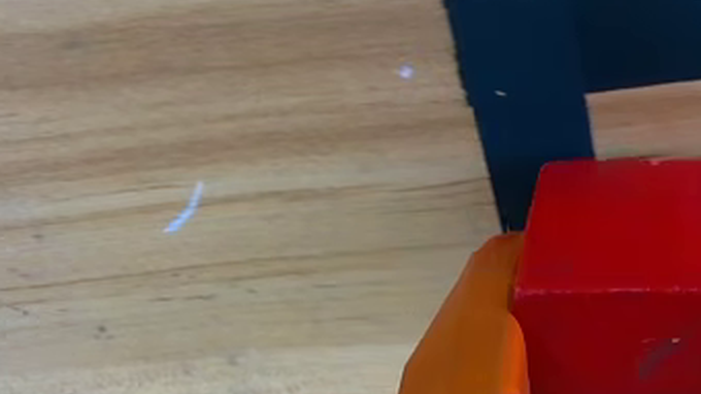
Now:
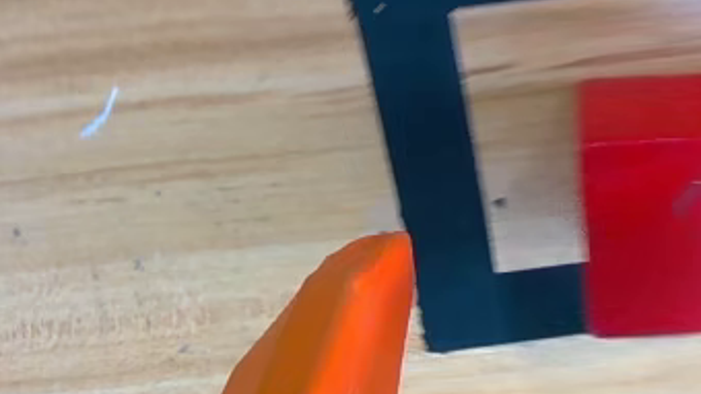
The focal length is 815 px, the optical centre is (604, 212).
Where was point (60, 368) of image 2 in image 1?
out of view
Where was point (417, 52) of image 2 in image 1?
[543, 142]
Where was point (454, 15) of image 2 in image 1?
[588, 99]
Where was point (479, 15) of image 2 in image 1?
[616, 100]
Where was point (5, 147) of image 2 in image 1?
[84, 243]
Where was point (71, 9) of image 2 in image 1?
[146, 99]
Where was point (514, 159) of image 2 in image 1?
hidden
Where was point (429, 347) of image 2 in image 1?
out of view
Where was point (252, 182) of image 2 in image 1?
[354, 279]
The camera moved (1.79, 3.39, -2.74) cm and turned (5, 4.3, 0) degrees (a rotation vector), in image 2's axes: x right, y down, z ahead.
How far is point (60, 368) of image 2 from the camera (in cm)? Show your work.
Same point in image 1: out of view, so can't triangulate
Depth ≈ 20.0 cm
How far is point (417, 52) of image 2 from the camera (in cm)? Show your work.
Same point in image 1: (543, 142)
Lens distortion: small
With the camera's turn undone = (543, 142) rotated by (-5, -4.3, 0) degrees = (481, 213)
Parallax in y = 213 - 52 = 161 px
Pixels from centre = 213 - 212 = 1 px
Depth = (focal length * move down - pixels from centre * move ahead) / parallax = (815 * 3.39 - 1 * (-2.74)) / 161 = (2762.85 - (-2.74)) / 161 = 2765.59 / 161 = 17.2 cm
